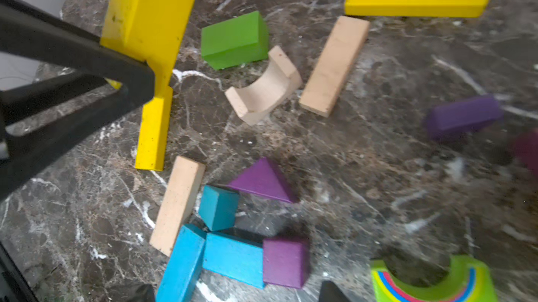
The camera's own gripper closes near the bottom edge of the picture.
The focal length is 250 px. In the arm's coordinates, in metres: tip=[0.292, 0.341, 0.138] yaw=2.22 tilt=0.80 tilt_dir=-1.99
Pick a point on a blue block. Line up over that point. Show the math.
Blue block: at (234, 258)
Spot straight below the gripper: (298, 257)
Offset right in the picture ≈ -0.057 m
Offset up in the picture ≈ -0.007 m
Picture right, in the arm's axes = (cos(yaw), sin(yaw)) = (cos(2.22), sin(2.22)) = (-0.605, 0.797)
Picture up, in the arm's axes = (-sin(yaw), cos(yaw)) = (-0.797, -0.605)
Move = offset right × picture right + offset up × picture up = -0.057 × (-0.605, 0.797) + (-0.007) × (-0.797, -0.605) = (0.040, -0.041) m
Goal = tip + move = (0.292, 0.341) + (0.040, -0.041) = (0.332, 0.300) m
Distance to move = √(0.040² + (-0.041)²) = 0.057 m
Already lined up (within 0.02 m)? 0.057 ≥ 0.02, so no
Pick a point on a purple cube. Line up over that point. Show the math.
Purple cube: at (285, 261)
Spot straight below the gripper: (298, 257)
Offset right in the picture ≈ -0.009 m
Offset up in the picture ≈ -0.003 m
Picture right, in the arm's axes = (cos(yaw), sin(yaw)) = (cos(2.22), sin(2.22)) = (-0.605, 0.797)
Picture up, in the arm's axes = (-sin(yaw), cos(yaw)) = (-0.797, -0.605)
Move = offset right × picture right + offset up × picture up = -0.009 × (-0.605, 0.797) + (-0.003) × (-0.797, -0.605) = (0.008, -0.005) m
Goal = tip + move = (0.292, 0.341) + (0.008, -0.005) = (0.300, 0.336) m
Distance to move = √(0.008² + (-0.005)²) = 0.009 m
Already lined up (within 0.02 m)? 0.009 < 0.02, so yes
